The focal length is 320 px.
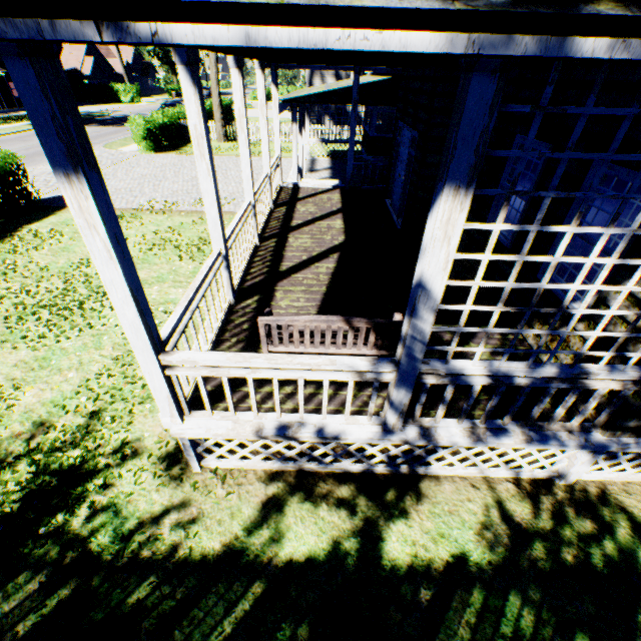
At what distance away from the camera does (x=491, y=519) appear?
395 cm

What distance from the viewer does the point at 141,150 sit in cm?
2053

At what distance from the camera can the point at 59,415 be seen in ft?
16.3

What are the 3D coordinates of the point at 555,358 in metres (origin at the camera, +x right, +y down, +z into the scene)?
(3.25, 0.52, 4.43)

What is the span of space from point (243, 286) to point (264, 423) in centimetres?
320

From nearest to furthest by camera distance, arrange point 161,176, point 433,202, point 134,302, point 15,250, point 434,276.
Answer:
1. point 433,202
2. point 434,276
3. point 134,302
4. point 15,250
5. point 161,176

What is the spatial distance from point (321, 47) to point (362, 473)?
4463 millimetres

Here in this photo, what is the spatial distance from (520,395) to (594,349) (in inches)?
50.7

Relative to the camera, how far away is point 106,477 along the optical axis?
166 inches

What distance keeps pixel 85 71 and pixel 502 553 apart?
233ft

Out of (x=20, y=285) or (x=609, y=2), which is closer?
(x=609, y=2)

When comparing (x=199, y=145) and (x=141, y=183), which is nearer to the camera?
(x=199, y=145)

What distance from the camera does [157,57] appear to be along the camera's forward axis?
2387 inches

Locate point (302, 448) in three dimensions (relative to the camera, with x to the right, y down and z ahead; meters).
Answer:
(-0.22, 1.62, 4.07)

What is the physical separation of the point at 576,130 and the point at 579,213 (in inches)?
22.0

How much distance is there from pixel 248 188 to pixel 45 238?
7622 mm

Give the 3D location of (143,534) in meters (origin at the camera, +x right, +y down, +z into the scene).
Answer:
(-2.06, 2.49, 3.73)

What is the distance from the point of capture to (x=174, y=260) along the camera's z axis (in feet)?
29.6

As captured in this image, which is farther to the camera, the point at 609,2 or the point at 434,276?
the point at 434,276

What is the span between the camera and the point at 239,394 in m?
4.12

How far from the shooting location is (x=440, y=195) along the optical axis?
2.13 meters

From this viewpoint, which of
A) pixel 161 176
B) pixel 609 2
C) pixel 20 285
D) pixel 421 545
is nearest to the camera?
pixel 609 2

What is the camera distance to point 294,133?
452 inches
